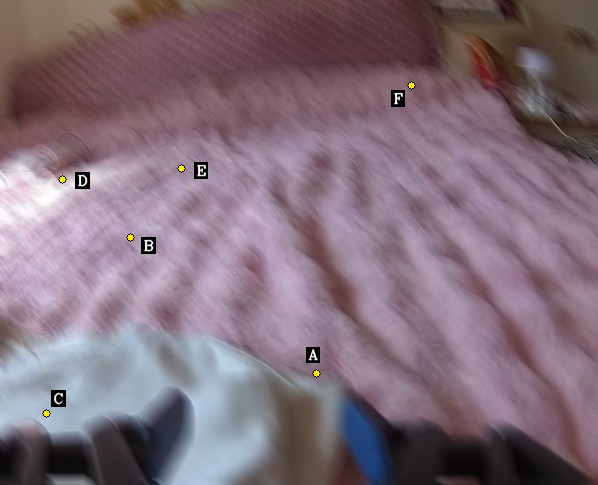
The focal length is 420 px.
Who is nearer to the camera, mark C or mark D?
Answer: Mark C
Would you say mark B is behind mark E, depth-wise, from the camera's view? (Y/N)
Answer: N
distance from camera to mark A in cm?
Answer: Approx. 25.8 cm
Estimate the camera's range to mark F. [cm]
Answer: Approx. 124.9 cm
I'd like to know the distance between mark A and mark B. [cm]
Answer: Approx. 38.8 cm
